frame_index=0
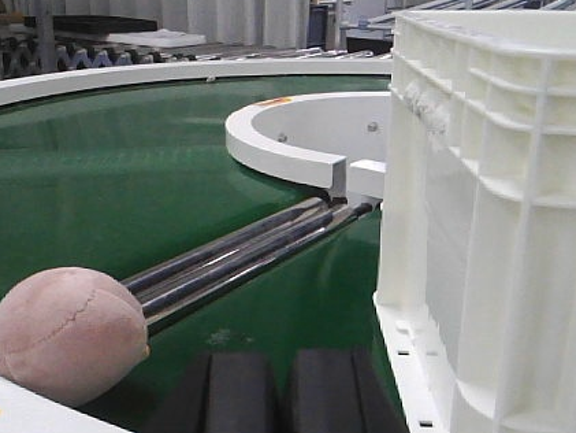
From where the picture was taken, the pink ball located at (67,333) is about 365 mm away.
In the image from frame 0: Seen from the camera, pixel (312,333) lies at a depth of 489 mm.
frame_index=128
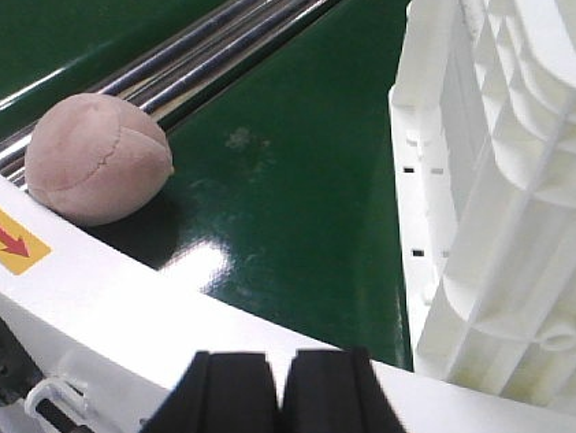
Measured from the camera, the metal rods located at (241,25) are 609 mm away.
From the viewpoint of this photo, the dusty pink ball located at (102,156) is 397 mm away.
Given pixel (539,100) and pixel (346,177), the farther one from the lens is pixel (346,177).
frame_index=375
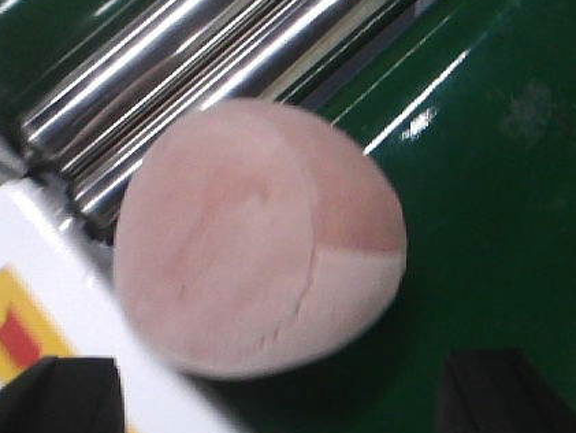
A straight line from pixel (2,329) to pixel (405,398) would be 145 mm long.
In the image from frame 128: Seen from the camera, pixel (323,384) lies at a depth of 99 mm.
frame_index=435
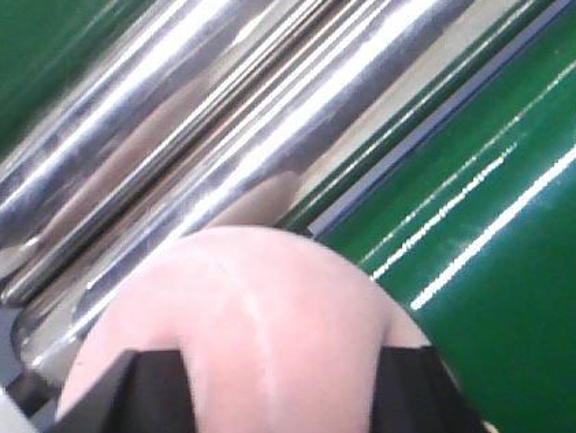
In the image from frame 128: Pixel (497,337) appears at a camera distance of 308 mm.
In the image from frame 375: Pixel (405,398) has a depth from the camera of 253 mm.
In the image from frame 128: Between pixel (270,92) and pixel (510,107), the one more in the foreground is pixel (510,107).
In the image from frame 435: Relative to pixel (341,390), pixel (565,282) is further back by 70 mm.
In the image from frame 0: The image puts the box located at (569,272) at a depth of 236 mm.
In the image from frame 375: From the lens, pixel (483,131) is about 271 mm away.
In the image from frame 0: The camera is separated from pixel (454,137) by 296 mm.
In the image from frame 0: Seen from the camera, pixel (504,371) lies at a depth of 250 mm.
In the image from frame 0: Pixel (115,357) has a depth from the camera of 381 mm.
